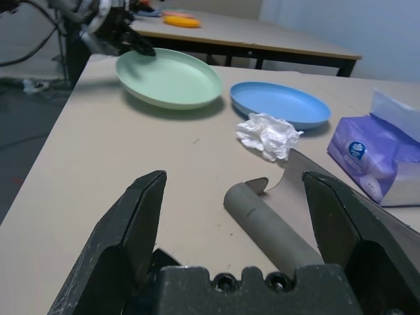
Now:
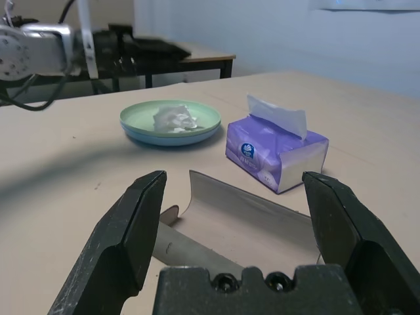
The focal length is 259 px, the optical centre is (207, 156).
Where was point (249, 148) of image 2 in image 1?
[360, 148]
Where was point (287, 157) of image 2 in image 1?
[406, 169]
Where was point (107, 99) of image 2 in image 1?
[219, 71]
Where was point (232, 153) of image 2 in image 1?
[336, 150]
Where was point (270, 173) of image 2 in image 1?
[377, 181]
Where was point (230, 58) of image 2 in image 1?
[354, 59]
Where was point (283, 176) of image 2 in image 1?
[393, 188]
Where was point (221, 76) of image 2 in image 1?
[338, 74]
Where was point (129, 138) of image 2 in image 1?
[235, 110]
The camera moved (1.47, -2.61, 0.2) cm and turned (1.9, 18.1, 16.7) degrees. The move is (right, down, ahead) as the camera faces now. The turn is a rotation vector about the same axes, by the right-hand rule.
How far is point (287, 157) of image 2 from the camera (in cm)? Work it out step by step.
In image 1: (406, 169)
Lens distortion: small
With the camera's turn undone = (406, 169) rotated by (-1.9, -18.1, -16.7) degrees = (297, 137)
Shift in y = 137 − 157 = -20 px
Pixels from centre = 137 − 156 = -19 px
Depth = (focal length × move down − pixels from centre × move ahead) ÷ shift = (259 × (-2.61) − (-19) × 0.2) ÷ (-20) = (-675.99 − (-3.8)) ÷ (-20) = -672.19 ÷ (-20) = 33.6 cm
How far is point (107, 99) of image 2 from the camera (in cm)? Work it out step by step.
In image 1: (219, 71)
Lens distortion: small
With the camera's turn undone = (219, 71) rotated by (-1.9, -18.1, -16.7) degrees = (112, 89)
Shift in y = 89 − 99 = -10 px
Pixels from centre = 89 − 156 = -67 px
Depth = (focal length × move down − pixels from centre × move ahead) ÷ shift = (259 × (-2.61) − (-67) × 0.2) ÷ (-10) = (-675.99 − (-13.4)) ÷ (-10) = -662.59 ÷ (-10) = 66.3 cm
